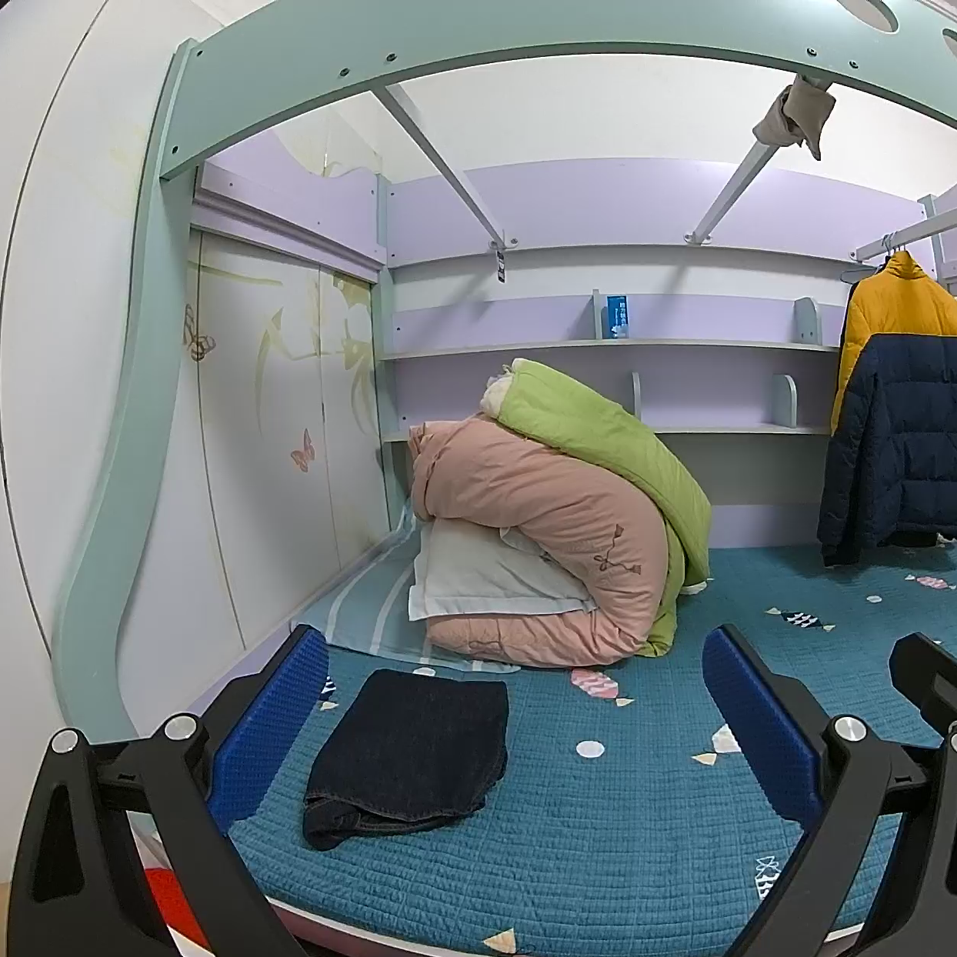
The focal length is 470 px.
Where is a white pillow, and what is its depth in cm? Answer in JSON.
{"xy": [485, 578], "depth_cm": 86.4}
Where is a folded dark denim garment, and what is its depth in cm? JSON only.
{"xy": [411, 751], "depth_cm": 56.8}
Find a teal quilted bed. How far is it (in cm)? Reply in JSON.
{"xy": [631, 862], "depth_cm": 41.4}
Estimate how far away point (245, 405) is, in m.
0.788
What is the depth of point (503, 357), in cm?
131.2
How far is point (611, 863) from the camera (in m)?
0.418
